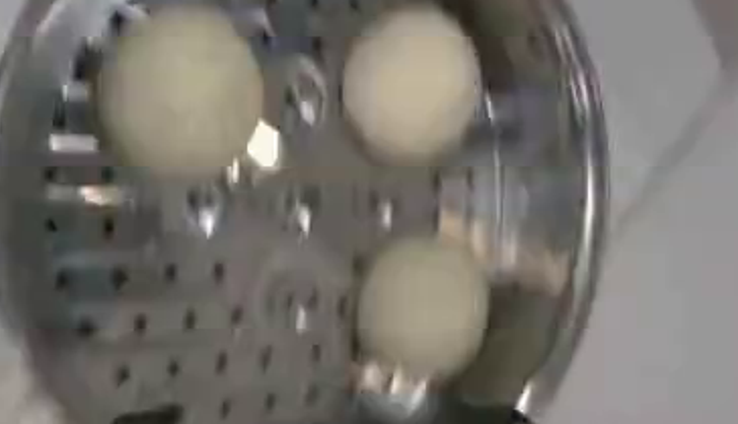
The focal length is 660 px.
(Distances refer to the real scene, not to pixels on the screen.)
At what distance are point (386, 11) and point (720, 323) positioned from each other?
1.223ft

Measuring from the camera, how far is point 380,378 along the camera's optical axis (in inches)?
14.52

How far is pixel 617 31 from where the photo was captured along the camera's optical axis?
698mm

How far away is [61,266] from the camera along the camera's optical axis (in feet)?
0.909

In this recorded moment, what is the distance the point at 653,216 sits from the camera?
0.689 meters

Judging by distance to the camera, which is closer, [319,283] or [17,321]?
[17,321]

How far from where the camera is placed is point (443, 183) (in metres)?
0.394

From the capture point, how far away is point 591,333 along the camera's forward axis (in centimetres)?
61.7

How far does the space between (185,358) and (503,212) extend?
0.201 meters

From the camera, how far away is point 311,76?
0.346 m

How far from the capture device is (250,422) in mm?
330

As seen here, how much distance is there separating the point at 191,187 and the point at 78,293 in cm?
7.2

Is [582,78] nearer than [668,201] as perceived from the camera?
Yes

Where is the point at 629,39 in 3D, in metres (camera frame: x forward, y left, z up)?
(0.708, -0.257, 0.170)

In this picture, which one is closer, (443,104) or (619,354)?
(443,104)

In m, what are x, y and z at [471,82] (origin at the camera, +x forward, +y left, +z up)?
(0.342, -0.049, 0.064)

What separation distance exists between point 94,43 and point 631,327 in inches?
19.48

